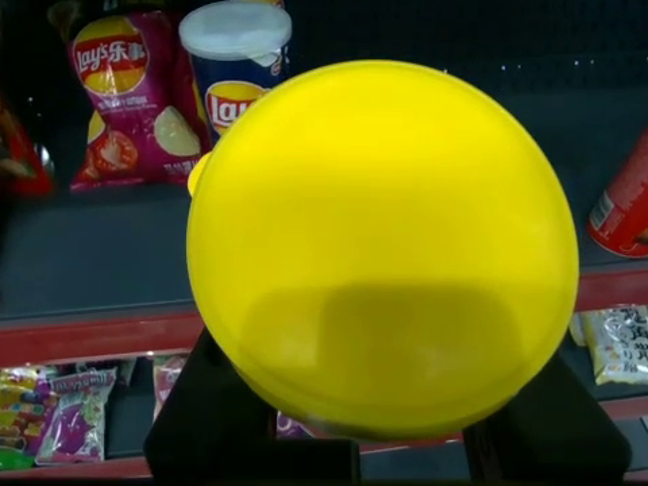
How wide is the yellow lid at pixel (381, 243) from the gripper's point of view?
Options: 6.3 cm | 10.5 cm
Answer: 6.3 cm
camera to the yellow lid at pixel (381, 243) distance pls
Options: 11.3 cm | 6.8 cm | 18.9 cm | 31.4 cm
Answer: 6.8 cm
